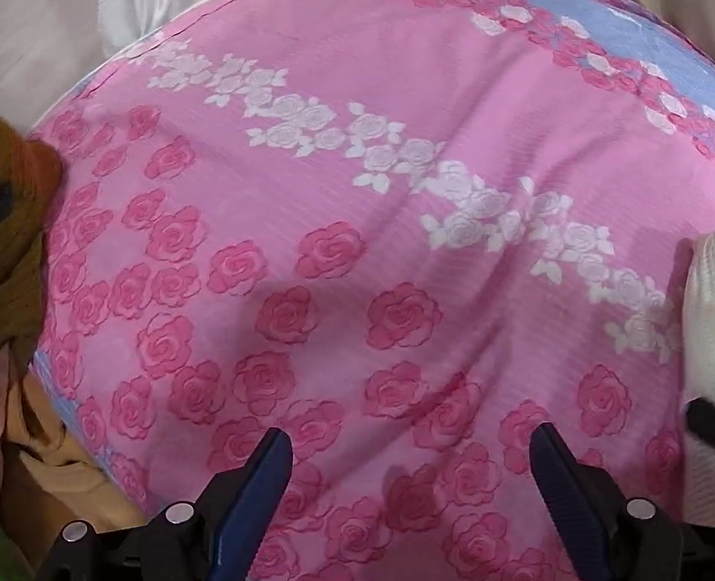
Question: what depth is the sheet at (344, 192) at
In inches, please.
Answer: 9.4

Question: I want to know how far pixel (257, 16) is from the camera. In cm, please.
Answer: 33.7

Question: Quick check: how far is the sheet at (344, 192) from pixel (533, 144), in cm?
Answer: 14.0

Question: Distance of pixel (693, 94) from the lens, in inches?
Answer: 11.9

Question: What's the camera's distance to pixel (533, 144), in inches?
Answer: 9.9

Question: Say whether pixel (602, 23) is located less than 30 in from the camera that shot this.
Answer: Yes.

